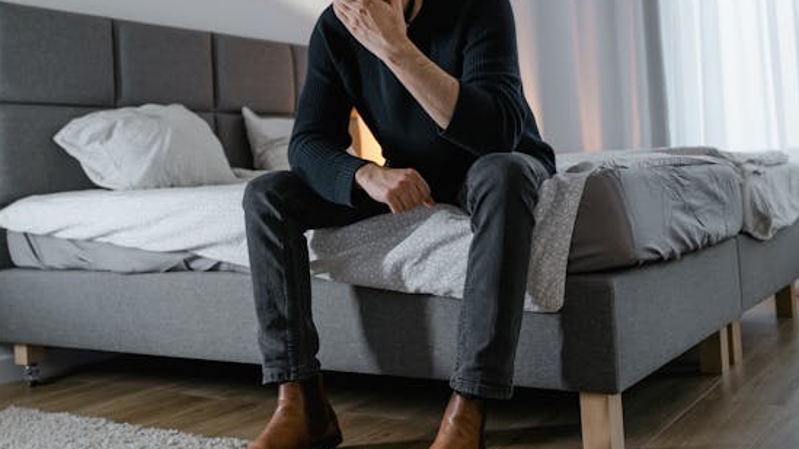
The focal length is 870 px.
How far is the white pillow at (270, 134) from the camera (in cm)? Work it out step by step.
Edge pixels: (267, 115), (267, 170)
Physical span ≈ 20.9 cm
Apparent span = 170 - 115 = 55 px
Depth = focal length · physical span / apparent span = 870 · 20.9 / 55 = 330.6 cm
